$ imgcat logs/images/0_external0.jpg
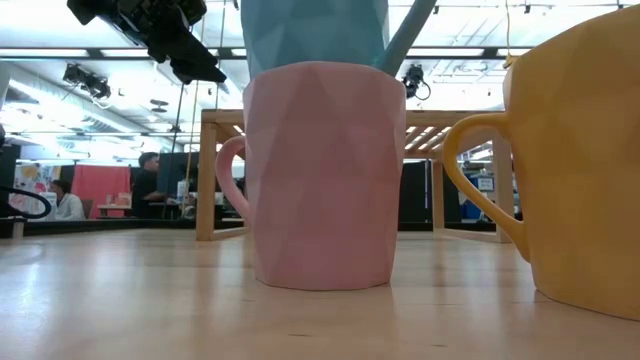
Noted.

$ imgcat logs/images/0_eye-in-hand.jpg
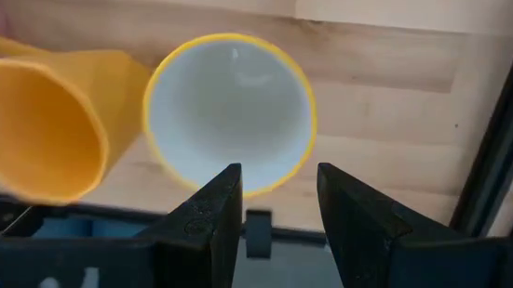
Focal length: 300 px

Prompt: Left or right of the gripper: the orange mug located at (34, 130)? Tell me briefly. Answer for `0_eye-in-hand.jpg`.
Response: The orange mug located at (34, 130)? left.

